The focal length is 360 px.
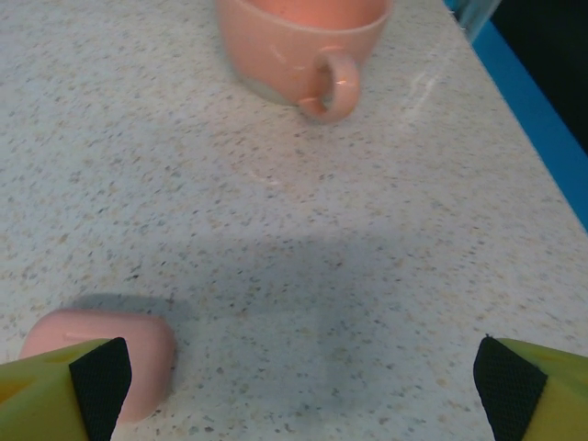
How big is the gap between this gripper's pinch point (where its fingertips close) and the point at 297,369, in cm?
9.2

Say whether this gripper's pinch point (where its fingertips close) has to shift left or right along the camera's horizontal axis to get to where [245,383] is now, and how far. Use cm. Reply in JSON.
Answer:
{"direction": "left", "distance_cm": 2.5}

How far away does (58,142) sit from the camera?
21.8 cm

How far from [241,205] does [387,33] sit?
25.8 centimetres

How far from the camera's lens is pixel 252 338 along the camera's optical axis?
0.181 m

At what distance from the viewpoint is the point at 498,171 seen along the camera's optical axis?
0.930ft

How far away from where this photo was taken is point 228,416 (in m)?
0.161

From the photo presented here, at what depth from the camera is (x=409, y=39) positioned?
1.183ft

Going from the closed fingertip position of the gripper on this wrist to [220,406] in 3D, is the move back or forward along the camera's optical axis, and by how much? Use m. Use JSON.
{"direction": "forward", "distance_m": 0.070}

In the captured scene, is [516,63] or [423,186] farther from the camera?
[516,63]

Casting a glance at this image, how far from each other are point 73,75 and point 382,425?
29.1 centimetres

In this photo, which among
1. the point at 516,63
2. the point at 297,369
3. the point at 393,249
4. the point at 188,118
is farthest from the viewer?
the point at 516,63

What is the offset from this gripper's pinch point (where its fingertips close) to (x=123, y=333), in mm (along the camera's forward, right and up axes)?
(57, -73, -11)

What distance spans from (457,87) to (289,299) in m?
0.266

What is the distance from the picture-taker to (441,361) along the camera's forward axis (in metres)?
0.194

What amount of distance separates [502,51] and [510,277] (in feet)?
1.016

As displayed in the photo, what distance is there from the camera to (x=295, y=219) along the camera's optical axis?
0.223m

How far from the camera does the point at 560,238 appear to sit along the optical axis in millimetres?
259

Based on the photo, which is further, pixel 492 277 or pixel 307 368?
pixel 492 277

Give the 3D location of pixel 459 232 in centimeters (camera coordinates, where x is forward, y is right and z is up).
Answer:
(24.3, 11.1, -0.6)

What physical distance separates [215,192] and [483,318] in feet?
0.585

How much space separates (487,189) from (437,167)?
1.60 inches

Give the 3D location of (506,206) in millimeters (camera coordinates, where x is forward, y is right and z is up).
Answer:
(264, 156, 13)

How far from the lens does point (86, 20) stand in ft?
0.922

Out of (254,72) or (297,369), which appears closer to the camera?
(297,369)

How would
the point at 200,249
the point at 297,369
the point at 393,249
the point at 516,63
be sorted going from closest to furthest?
1. the point at 297,369
2. the point at 200,249
3. the point at 393,249
4. the point at 516,63

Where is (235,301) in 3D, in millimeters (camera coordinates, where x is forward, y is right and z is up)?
(189, -31, -41)
